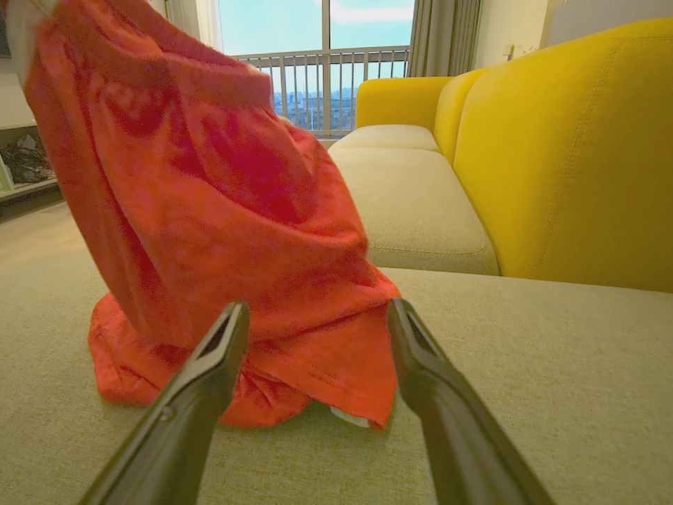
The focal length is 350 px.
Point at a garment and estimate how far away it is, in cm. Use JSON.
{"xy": [199, 203], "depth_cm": 19.8}
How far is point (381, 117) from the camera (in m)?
2.664
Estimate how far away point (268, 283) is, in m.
0.219
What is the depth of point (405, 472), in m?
0.206
